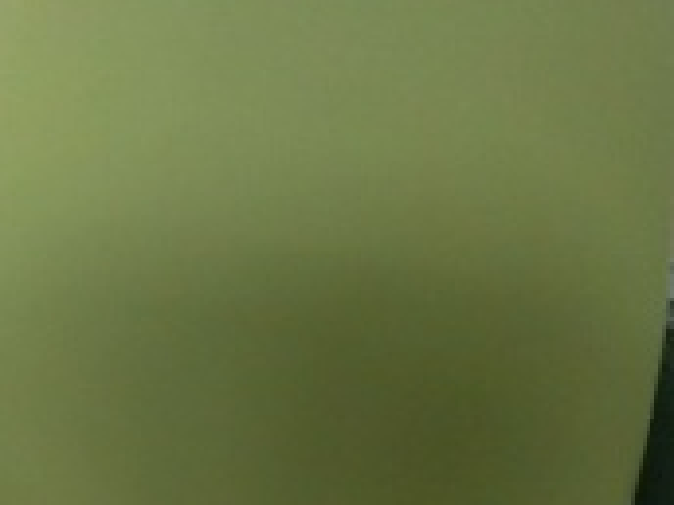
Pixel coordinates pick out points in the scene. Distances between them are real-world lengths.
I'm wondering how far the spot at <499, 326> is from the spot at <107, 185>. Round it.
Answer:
About 1 in
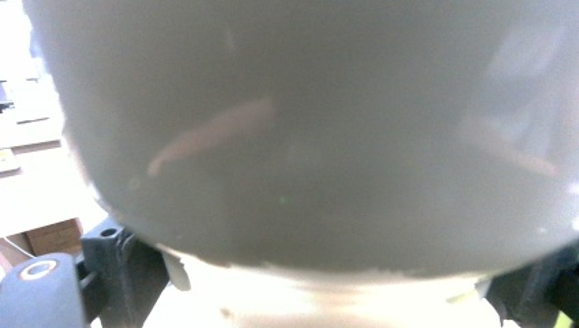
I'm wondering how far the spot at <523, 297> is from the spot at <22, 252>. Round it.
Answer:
About 71 in
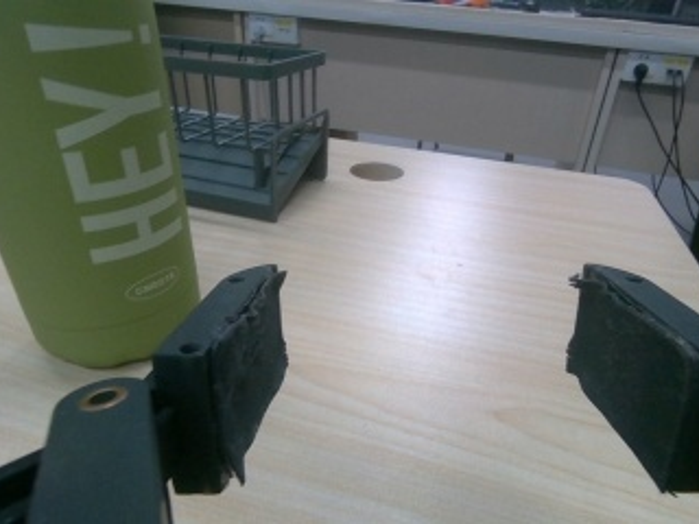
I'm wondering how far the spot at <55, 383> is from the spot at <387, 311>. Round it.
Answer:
About 6 in
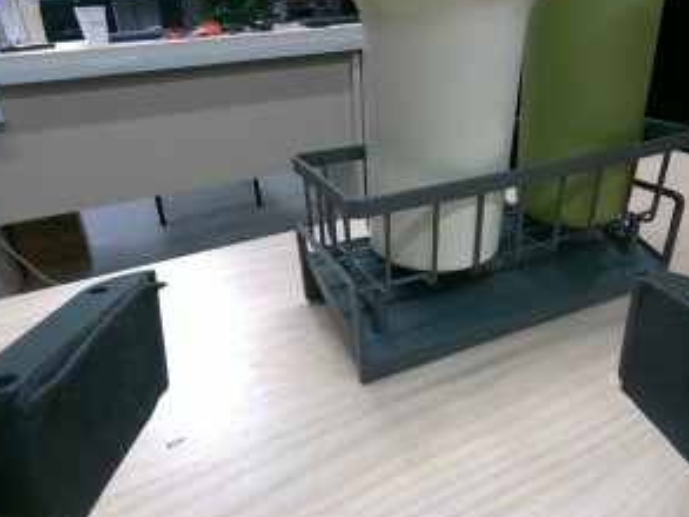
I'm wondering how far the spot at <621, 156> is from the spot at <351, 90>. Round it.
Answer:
About 56 in
